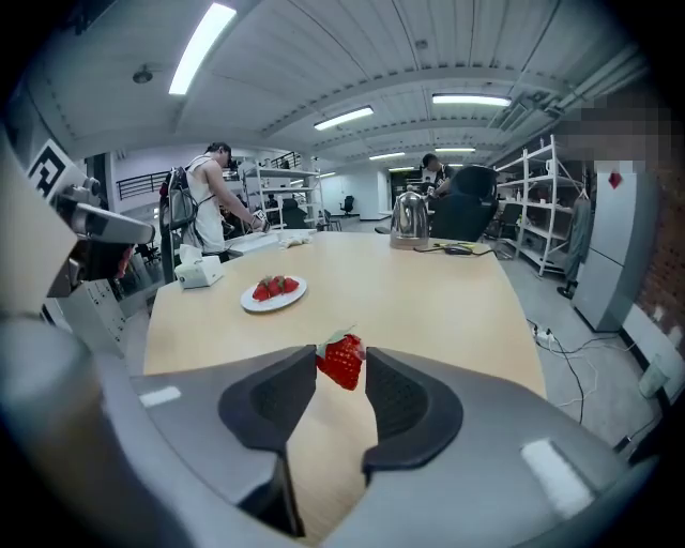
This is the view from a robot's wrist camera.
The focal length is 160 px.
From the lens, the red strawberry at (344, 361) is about ten centimetres away.
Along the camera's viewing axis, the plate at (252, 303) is thirty-one centimetres out.
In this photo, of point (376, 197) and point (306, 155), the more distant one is point (376, 197).
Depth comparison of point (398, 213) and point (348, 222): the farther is point (348, 222).
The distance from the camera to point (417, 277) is thirty-eight centimetres.
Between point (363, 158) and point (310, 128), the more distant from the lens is point (363, 158).
